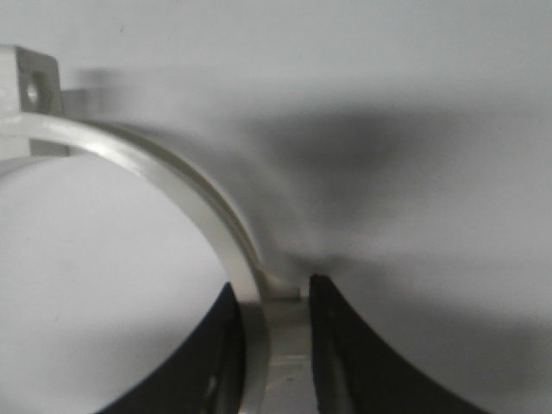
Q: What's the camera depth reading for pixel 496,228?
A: roughly 133 millimeters
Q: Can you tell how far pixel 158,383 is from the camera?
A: roughly 70 millimeters
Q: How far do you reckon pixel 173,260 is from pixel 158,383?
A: roughly 61 millimeters
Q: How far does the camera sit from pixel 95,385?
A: roughly 127 millimeters
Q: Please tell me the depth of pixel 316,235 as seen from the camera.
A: roughly 131 millimeters
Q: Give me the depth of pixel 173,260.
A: roughly 128 millimeters
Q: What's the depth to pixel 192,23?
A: roughly 128 millimeters
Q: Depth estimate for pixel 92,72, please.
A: roughly 128 millimeters
